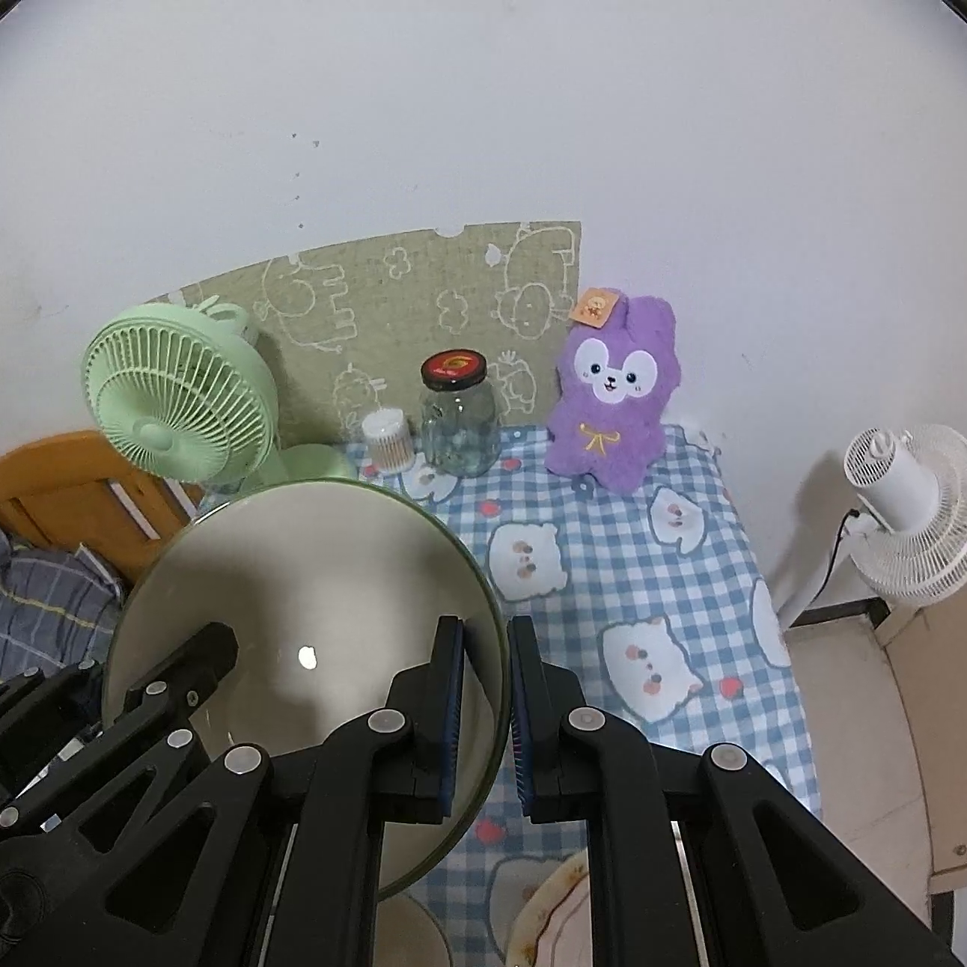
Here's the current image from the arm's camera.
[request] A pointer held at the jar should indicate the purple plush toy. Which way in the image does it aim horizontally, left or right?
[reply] right
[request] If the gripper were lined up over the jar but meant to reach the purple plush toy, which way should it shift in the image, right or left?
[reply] right
